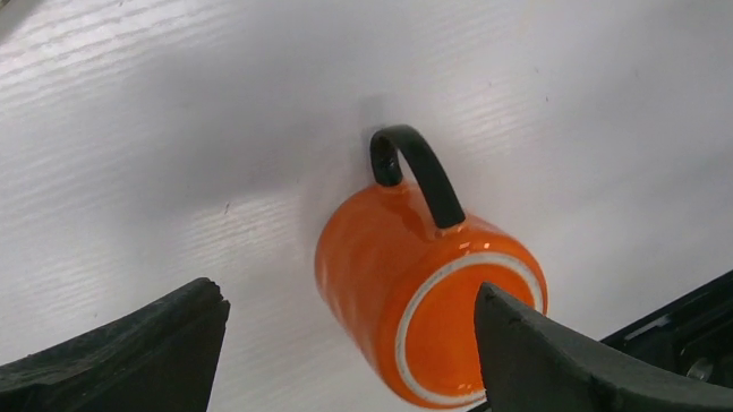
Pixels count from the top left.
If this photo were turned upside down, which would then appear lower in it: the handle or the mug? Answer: the handle
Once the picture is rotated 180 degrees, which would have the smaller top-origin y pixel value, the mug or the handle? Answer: the mug
